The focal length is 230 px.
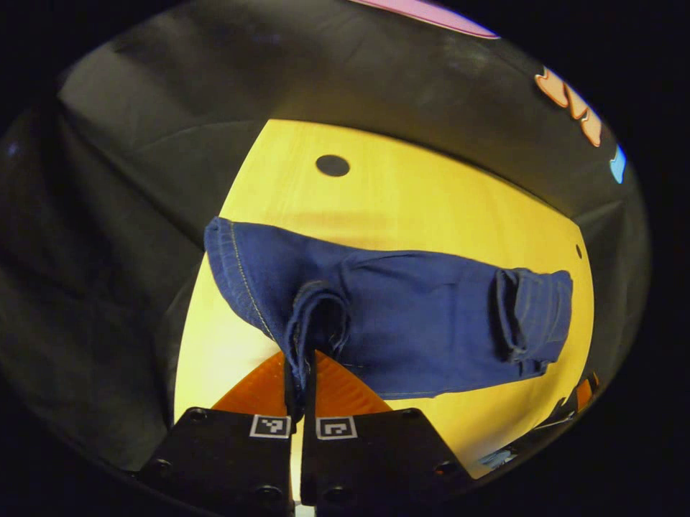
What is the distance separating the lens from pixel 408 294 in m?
0.205

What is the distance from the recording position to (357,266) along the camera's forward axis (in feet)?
0.654

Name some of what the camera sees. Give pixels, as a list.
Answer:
- yellow wooden table (405, 201)

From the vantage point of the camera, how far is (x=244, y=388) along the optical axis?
3.15 inches

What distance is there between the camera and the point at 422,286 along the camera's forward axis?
0.685 ft

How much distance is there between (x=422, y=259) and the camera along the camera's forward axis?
20.7 centimetres
